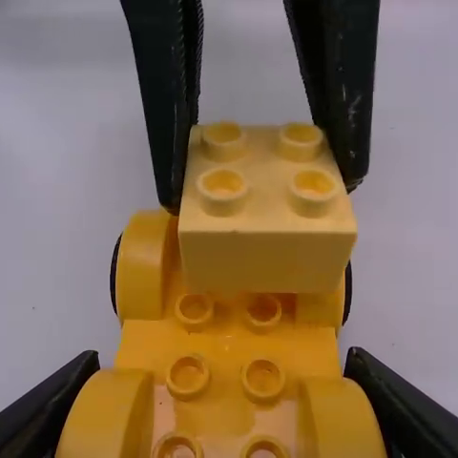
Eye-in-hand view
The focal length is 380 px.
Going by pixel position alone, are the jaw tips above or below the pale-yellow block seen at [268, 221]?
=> Below
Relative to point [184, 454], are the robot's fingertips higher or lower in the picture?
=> Higher
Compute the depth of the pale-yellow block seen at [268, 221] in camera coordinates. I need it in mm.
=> Roughly 70 mm
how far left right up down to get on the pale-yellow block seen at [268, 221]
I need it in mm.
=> Right: 8 mm, up: 44 mm
